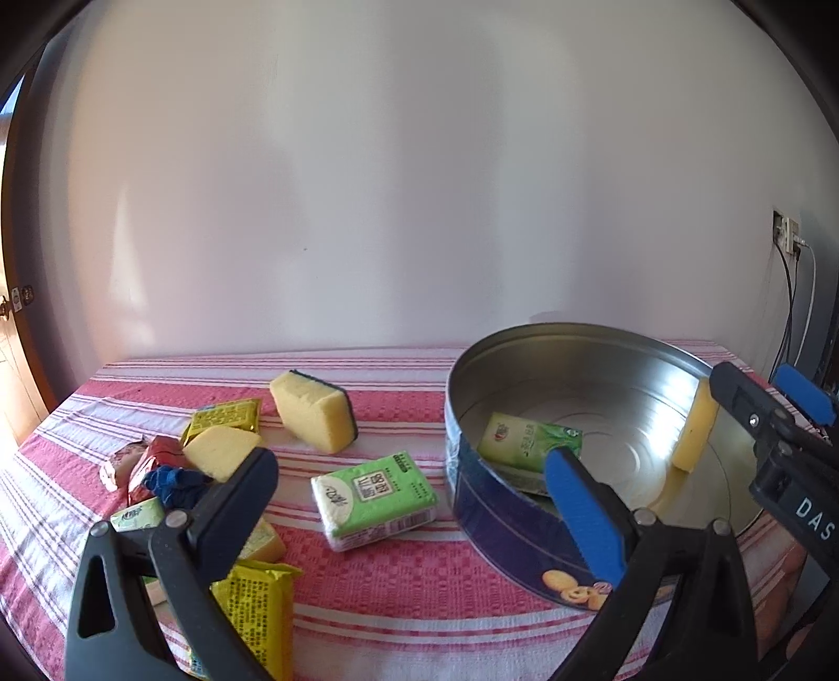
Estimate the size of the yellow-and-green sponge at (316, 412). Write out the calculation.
Actual size ≈ 6.8 cm
Edges: (301, 373), (332, 454)
Size in pixels = sqrt((332 - 301)^2 + (454 - 373)^2) = 87 px
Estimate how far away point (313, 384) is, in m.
0.237
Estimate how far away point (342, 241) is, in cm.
36.3
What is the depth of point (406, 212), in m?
0.346
